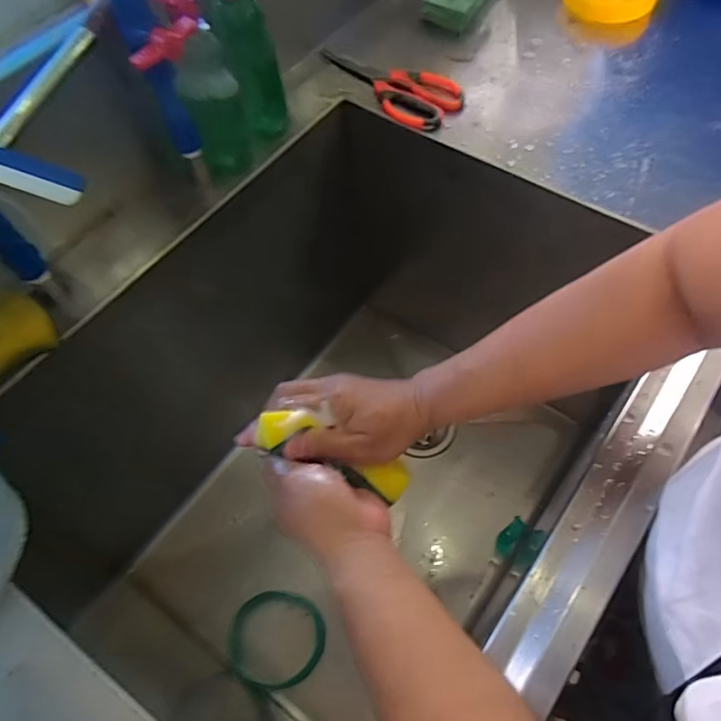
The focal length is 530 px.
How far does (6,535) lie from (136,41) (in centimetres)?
41.5

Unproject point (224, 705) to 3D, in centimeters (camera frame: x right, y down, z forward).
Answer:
(-15.9, 40.9, 58.1)

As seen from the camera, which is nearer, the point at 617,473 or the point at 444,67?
the point at 617,473

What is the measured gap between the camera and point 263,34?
0.580 metres

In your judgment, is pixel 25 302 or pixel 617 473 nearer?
pixel 617 473

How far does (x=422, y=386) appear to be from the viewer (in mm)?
418

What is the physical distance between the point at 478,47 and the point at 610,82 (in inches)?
6.74

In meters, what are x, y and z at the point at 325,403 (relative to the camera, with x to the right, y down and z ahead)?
(-0.024, 0.035, 0.396)

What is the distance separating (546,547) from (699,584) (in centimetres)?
12.5

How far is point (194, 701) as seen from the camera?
56.7 centimetres

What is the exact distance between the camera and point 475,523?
0.804 m

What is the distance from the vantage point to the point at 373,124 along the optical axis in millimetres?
679

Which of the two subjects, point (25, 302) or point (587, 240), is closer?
point (25, 302)

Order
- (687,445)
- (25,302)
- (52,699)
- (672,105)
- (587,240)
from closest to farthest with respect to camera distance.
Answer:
(52,699)
(687,445)
(25,302)
(587,240)
(672,105)

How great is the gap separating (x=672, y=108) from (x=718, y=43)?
156mm

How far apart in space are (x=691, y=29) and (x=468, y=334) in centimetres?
48.0

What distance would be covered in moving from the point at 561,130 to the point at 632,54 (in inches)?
6.87

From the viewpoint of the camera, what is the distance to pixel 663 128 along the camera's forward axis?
0.623 meters

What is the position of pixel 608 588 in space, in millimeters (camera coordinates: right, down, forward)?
(173, 159, 336)

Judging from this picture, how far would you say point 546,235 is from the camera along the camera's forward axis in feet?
2.059

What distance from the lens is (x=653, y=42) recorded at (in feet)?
2.336

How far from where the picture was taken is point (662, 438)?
0.394 meters

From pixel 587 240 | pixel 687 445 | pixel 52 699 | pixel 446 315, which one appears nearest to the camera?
pixel 52 699
